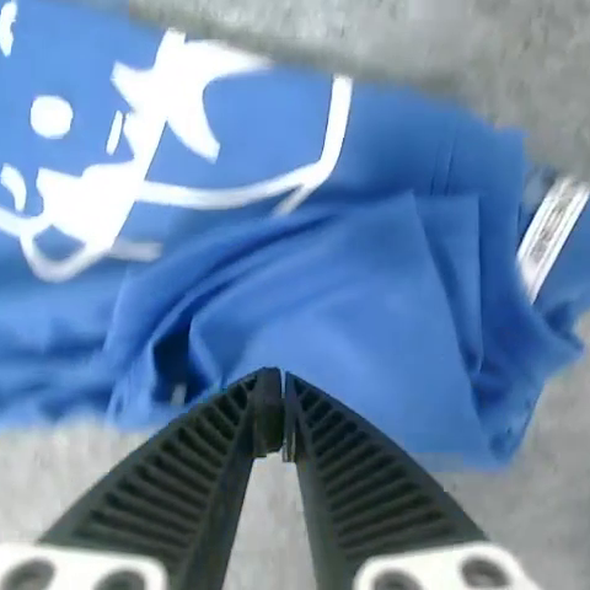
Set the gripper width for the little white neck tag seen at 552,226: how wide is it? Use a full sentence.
The real width of the little white neck tag seen at 552,226 is roughly 1.3 centimetres.
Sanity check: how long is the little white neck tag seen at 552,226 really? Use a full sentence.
At its longest, the little white neck tag seen at 552,226 measures roughly 3.5 centimetres.
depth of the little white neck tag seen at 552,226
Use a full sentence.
The range from the camera to the little white neck tag seen at 552,226 is 17.3 centimetres.
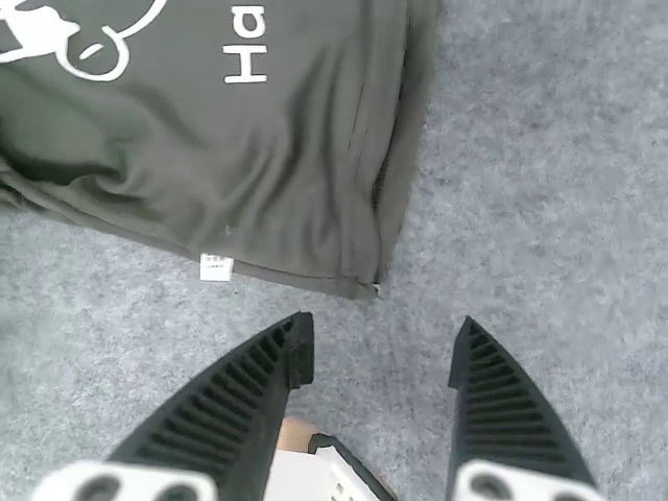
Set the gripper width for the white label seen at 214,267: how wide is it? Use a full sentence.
The real width of the white label seen at 214,267 is roughly 1.7 centimetres.
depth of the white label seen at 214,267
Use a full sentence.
The range from the camera to the white label seen at 214,267 is 24.4 centimetres.
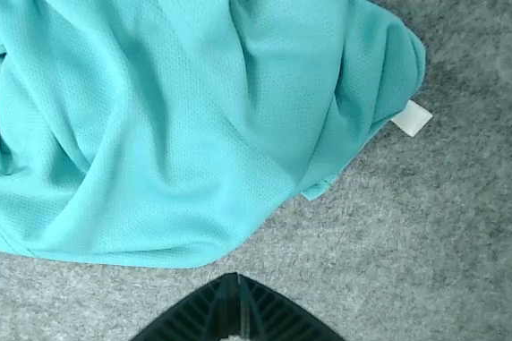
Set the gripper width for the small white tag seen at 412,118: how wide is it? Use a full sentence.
The real width of the small white tag seen at 412,118 is roughly 1.3 centimetres.
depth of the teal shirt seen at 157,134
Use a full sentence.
The range from the camera to the teal shirt seen at 157,134 is 16.3 centimetres.
